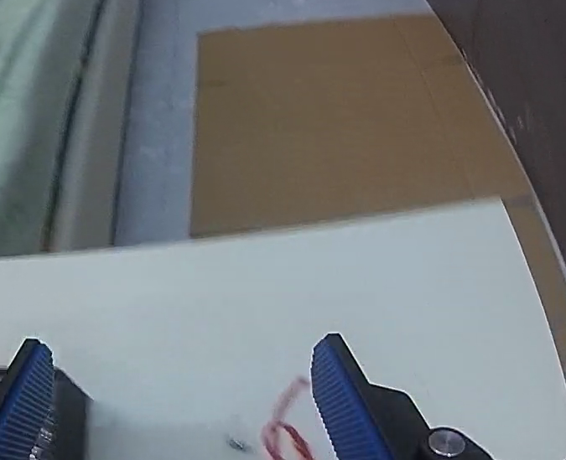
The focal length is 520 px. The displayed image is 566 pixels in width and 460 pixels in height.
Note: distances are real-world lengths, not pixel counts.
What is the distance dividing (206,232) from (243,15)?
30.41 inches

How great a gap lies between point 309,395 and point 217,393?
6.1 centimetres

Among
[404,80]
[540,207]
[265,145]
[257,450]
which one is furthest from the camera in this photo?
[404,80]

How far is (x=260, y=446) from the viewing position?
307 mm

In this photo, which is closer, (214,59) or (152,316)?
(152,316)

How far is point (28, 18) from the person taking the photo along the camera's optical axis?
65.6cm

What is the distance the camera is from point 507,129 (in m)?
1.065

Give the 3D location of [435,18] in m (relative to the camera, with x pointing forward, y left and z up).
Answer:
(1.353, -0.461, 0.591)

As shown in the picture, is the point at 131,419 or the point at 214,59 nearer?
the point at 131,419

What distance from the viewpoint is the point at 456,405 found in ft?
1.025

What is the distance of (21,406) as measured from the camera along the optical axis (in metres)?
0.088

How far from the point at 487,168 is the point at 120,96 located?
30.60 inches

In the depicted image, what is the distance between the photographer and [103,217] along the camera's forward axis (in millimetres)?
808

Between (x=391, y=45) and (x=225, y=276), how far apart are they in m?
1.092

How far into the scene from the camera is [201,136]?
1126 mm

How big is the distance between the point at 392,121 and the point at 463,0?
15.61 inches

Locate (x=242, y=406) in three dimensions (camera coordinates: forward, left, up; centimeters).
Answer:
(32.3, 2.3, -11.5)

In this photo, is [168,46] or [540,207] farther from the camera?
[168,46]

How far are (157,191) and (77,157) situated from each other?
323mm

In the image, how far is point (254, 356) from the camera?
13.53 inches

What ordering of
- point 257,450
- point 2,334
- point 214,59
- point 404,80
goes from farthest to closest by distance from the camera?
point 214,59
point 404,80
point 2,334
point 257,450

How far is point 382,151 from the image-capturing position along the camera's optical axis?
1.067 meters

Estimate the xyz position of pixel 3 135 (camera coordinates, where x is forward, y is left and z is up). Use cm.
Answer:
(51.7, 31.4, 10.8)
